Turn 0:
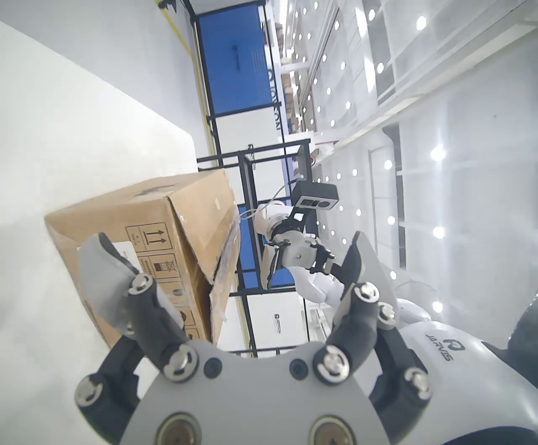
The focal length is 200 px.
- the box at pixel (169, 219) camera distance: 0.22 m.
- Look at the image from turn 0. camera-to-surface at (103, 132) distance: 0.32 m.
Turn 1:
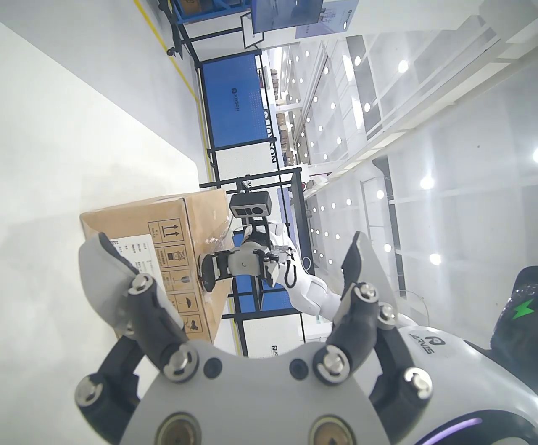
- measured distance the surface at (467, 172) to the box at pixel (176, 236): 4.97 m.
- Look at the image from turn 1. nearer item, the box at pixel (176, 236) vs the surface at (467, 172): The box at pixel (176, 236).
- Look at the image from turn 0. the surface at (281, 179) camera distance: 3.17 m.
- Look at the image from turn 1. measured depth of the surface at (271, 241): 0.41 m.
